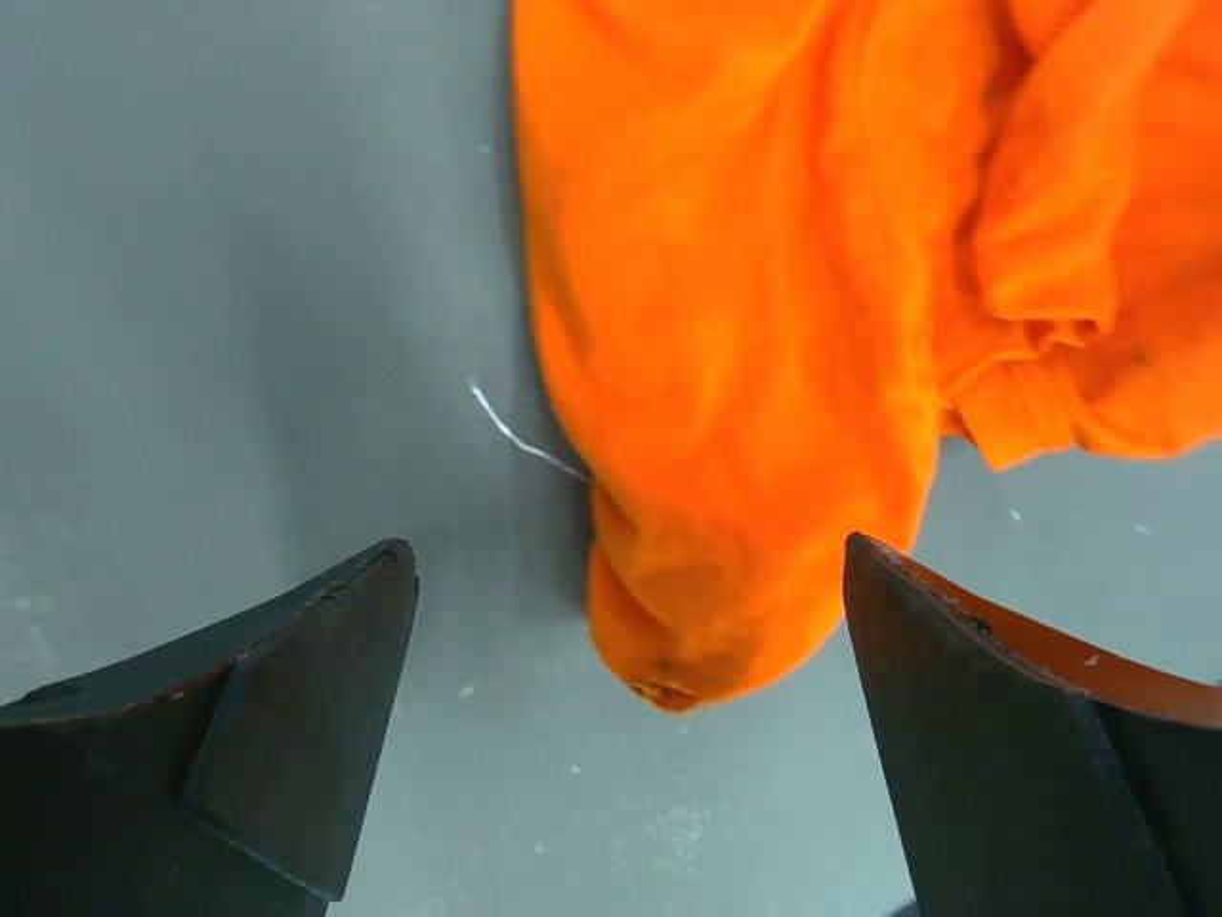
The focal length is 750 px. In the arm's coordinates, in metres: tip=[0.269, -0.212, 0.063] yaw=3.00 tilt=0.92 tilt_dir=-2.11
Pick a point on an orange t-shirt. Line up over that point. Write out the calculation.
Orange t-shirt: at (837, 234)
Spot straight below the gripper: (545, 526)
Gap right in the picture ~ 0.056 m
Gap up in the picture ~ 0.071 m
Picture right, in the arm's axes = (cos(yaw), sin(yaw)) = (cos(3.00), sin(3.00)) = (-0.990, 0.141)
Picture up, in the arm's axes = (-sin(yaw), cos(yaw)) = (-0.141, -0.990)
Move = gap right * picture right + gap up * picture up = 0.056 * (-0.990, 0.141) + 0.071 * (-0.141, -0.990) = (-0.065, -0.062) m
Goal = tip + move = (0.269, -0.212) + (-0.065, -0.062) = (0.204, -0.274) m
Length of the move = sqrt((-0.065)**2 + (-0.062)**2) = 0.090 m
Already lined up (within 0.02 m)? 0.090 >= 0.02, so no
